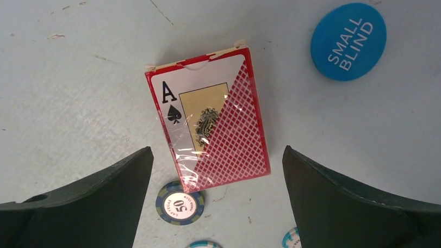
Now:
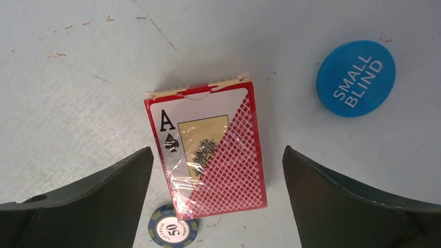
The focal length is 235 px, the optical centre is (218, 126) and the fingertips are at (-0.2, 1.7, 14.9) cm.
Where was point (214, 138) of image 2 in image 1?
[215, 107]
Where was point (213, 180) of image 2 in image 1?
[217, 150]
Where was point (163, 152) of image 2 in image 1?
[166, 124]
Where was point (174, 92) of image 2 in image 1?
[173, 63]
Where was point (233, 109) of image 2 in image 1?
[232, 76]
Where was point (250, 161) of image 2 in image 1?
[251, 128]
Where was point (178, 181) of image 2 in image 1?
[183, 153]
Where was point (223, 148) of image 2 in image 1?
[225, 117]
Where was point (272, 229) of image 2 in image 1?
[277, 199]
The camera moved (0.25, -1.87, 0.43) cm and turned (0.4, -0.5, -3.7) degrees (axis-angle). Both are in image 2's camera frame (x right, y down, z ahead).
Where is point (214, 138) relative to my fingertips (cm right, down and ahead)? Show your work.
Match in image 1: (215, 107)
Lens distortion: small
Without the rotation = (215, 107) rotated by (-0.4, 0.5, 3.7) degrees = (218, 109)
Disparity in y = 109 - 138 = -29 px
Pixels from centre = 109 - 126 = -17 px
Depth = (focal length * move down - pixels from centre * move ahead) / disparity = (235 * (-1.87) - (-17) * 0.43) / (-29) = (-439.45 - (-7.31)) / (-29) = -432.14 / (-29) = 14.9 cm
Right of the camera = (x - centre x) * depth / focal length = (214 - 218) * 14.9 / 235 = -0.3 cm
Down from the camera = (y - centre y) * depth / focal length = (138 - 126) * 14.9 / 235 = 0.8 cm
From the fingertips = (right, down, depth) - fingertips = (-0.3, 0.8, 14.9) - (-0.2, 1.7, 14.9) = (-0.1, -0.9, 0.0) cm
Is that point where the fingertips would close? maybe
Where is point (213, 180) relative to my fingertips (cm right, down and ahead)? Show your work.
Match in image 1: (217, 150)
Lens distortion: small
Without the rotation = (217, 150) rotated by (-0.4, 0.5, 3.7) degrees = (217, 152)
Disparity in y = 152 - 180 = -28 px
Pixels from centre = 152 - 126 = 26 px
Depth = (focal length * move down - pixels from centre * move ahead) / disparity = (235 * (-1.87) - 26 * 0.43) / (-28) = (-439.45 - 11.18) / (-28) = -450.63 / (-28) = 16.1 cm
Right of the camera = (x - centre x) * depth / focal length = (213 - 218) * 16.1 / 235 = -0.3 cm
Down from the camera = (y - centre y) * depth / focal length = (180 - 126) * 16.1 / 235 = 3.7 cm
From the fingertips = (right, down, depth) - fingertips = (-0.3, 3.7, 16.1) - (-0.2, 1.7, 14.9) = (-0.1, 2.0, 1.2) cm
Is that point where the fingertips would close? no
